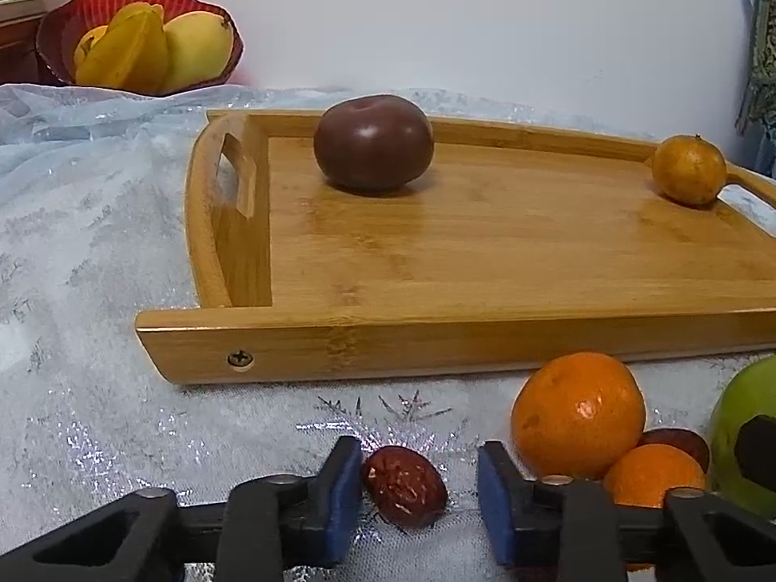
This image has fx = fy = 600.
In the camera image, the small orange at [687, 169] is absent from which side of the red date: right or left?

Left

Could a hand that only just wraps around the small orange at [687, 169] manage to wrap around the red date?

Yes

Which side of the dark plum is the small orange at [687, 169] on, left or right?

Right

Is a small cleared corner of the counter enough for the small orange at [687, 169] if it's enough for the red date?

No

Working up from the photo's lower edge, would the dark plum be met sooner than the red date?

No

